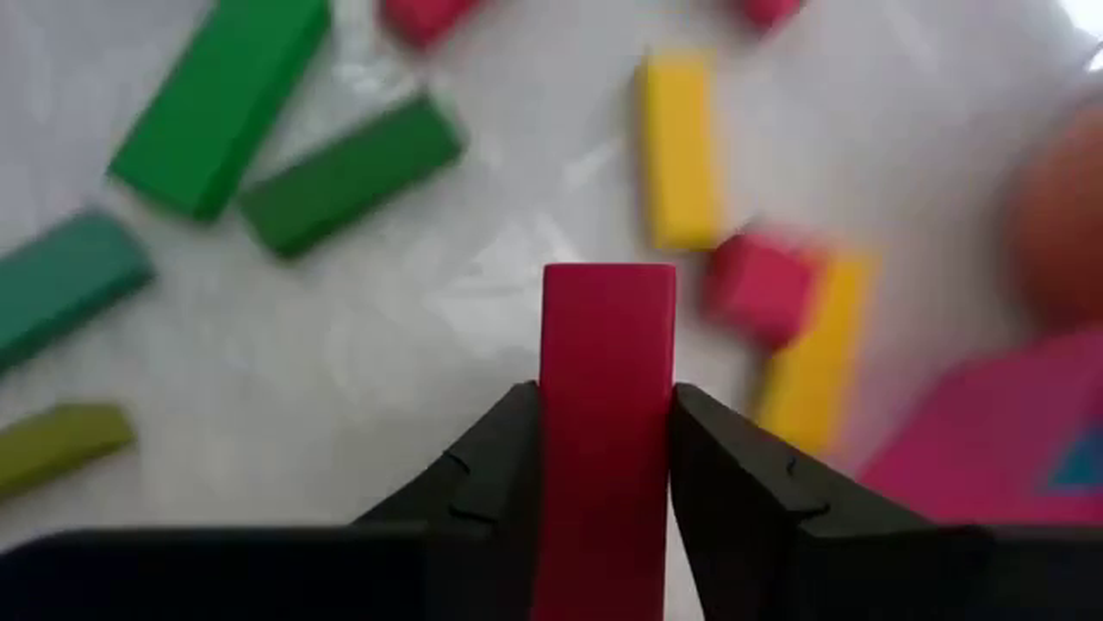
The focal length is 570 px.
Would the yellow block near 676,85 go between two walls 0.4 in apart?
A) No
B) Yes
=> A
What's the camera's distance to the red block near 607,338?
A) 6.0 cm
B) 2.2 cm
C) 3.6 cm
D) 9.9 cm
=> D
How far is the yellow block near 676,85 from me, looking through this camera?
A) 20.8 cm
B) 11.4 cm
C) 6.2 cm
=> A
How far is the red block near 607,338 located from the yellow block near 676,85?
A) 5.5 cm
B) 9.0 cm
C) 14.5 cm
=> C
